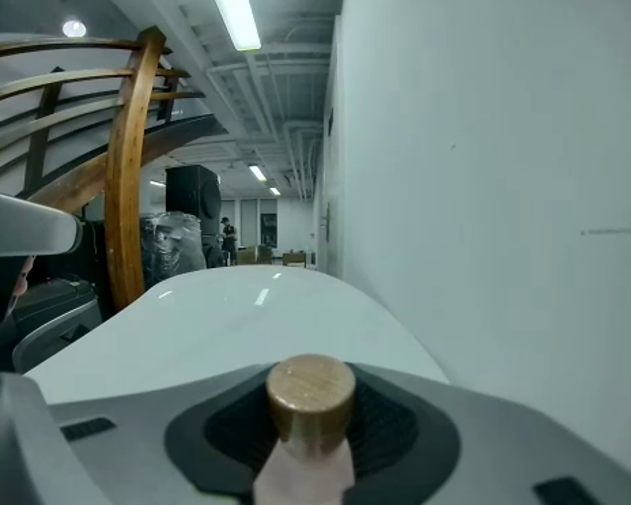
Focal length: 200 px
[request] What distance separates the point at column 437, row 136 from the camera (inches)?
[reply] 7.9 inches.
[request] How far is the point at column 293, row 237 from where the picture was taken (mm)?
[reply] 3873 millimetres.
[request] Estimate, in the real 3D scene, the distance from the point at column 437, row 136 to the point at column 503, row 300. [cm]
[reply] 18.7 centimetres.
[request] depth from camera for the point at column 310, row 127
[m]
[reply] 1.970 metres.
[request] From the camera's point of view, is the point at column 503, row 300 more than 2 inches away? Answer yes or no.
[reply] Yes.
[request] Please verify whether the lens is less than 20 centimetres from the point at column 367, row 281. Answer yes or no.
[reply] No.
